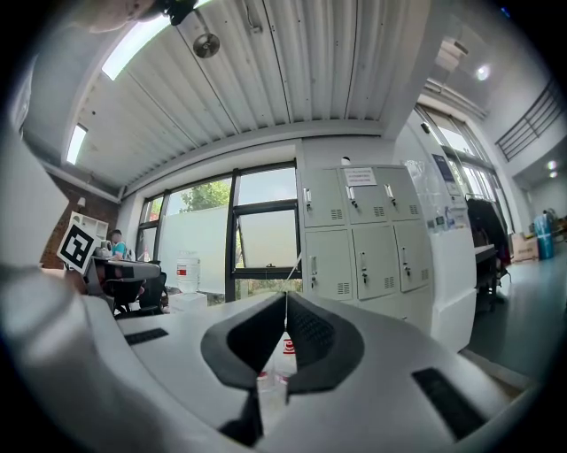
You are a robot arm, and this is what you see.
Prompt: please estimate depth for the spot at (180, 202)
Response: Around 2.172m

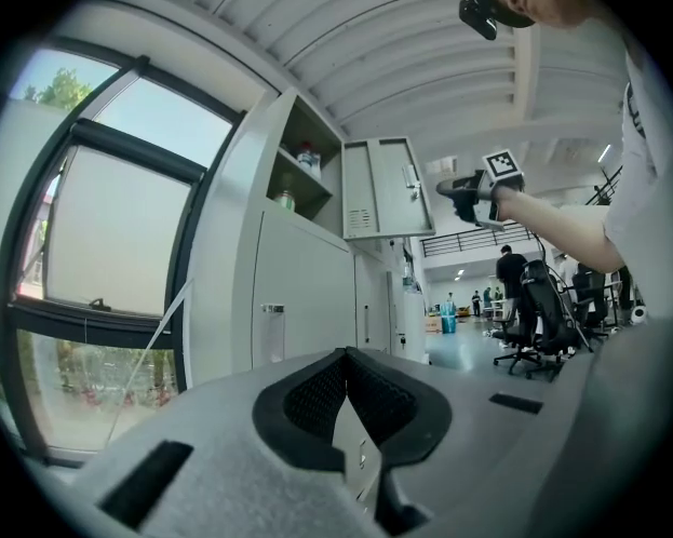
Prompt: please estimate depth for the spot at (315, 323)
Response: Around 0.307m

